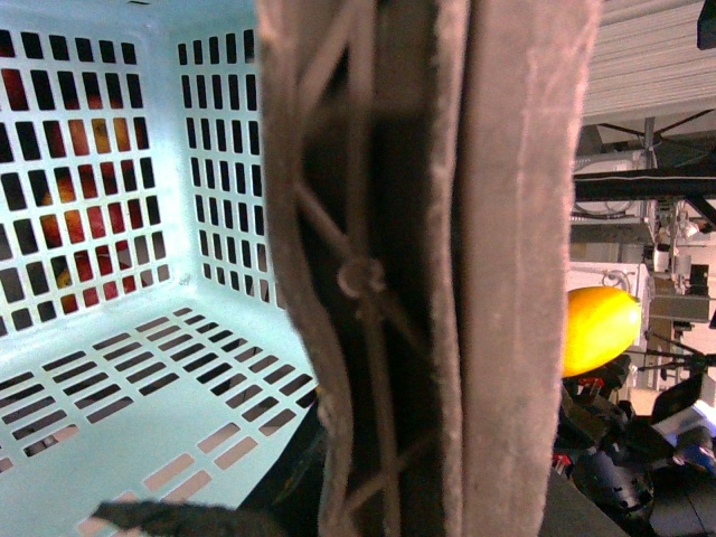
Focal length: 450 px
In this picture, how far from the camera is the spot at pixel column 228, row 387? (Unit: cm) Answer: 27.8 centimeters
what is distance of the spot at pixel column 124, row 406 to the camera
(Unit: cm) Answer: 25.5 centimeters
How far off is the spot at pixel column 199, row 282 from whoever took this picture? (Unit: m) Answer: 0.355 meters
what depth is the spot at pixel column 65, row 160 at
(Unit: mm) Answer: 263 millimeters
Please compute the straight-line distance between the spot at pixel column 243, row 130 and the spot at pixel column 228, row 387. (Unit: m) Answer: 0.160 meters
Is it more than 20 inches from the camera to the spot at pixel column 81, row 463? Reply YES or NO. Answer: NO
